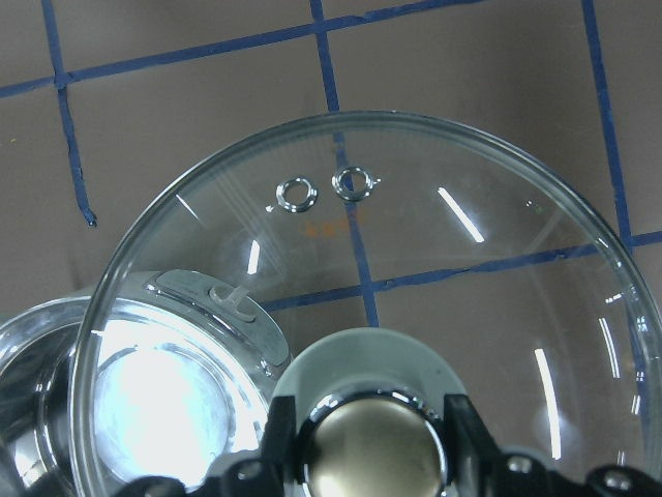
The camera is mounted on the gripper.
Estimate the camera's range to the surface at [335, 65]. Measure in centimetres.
Approximately 42.5cm.
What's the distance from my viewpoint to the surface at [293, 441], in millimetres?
Approximately 138mm.
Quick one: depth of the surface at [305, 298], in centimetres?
Approximately 43.4cm.
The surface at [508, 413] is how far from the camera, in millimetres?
Approximately 431mm.
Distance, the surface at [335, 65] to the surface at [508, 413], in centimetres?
Approximately 34.8cm.
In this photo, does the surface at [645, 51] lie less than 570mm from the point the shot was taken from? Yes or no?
Yes.
